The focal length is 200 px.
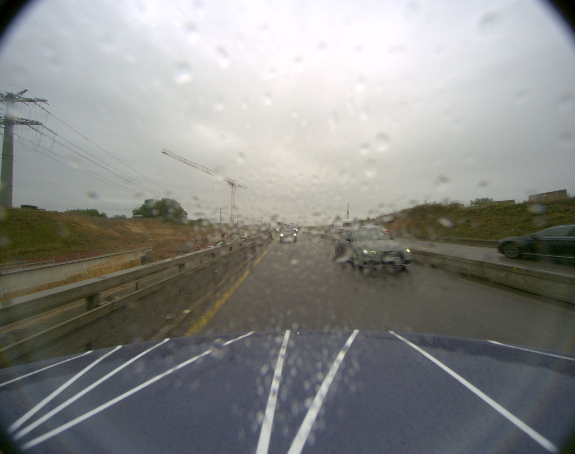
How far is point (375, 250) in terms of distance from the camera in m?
7.12

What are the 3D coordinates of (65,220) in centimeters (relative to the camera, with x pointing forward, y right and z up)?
(4603, -5097, 194)

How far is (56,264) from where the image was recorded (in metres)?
32.7

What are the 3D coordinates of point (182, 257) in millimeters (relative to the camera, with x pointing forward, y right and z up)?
(69636, -36745, -9738)

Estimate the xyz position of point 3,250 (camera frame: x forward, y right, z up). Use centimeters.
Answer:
(3084, -4351, -323)

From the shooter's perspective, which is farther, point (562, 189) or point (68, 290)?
point (68, 290)

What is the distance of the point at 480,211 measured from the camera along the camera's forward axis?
841 inches

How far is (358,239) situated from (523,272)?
521 centimetres

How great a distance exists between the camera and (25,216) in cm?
3951

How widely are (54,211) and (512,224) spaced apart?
92.9m

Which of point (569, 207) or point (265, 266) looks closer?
point (265, 266)

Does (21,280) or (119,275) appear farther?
(119,275)

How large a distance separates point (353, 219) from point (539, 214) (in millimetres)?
17916

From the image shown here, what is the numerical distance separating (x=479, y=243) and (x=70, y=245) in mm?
61675

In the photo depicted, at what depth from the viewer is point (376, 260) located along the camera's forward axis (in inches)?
275

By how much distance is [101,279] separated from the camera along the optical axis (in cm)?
4020

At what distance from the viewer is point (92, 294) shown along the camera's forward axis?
93.8 inches

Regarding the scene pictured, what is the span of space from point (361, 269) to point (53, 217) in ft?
217

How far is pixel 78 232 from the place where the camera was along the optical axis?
44982mm

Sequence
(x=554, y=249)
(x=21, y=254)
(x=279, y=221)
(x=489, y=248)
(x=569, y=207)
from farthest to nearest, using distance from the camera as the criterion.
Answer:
1. (x=279, y=221)
2. (x=21, y=254)
3. (x=569, y=207)
4. (x=489, y=248)
5. (x=554, y=249)

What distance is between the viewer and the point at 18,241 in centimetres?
3376

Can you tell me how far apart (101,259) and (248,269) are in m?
49.2

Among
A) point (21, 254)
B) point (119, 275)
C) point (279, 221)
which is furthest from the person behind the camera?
point (279, 221)
